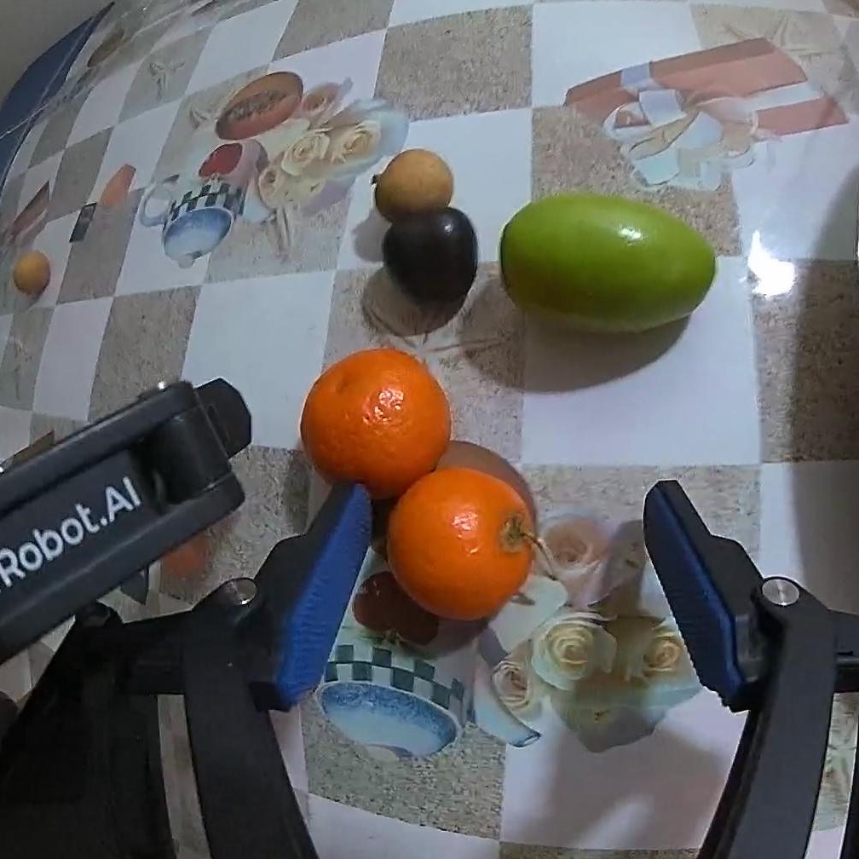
What distance separates the green fruit at (583, 259) from the camera (meters)? Digits only. -> 0.124
Give your best guess for how wide the green fruit at (583, 259) is. Use meters. Digits only. -> 0.034
Roughly how long would you say the green fruit at (583, 259) is (meters)? Digits only. -> 0.056
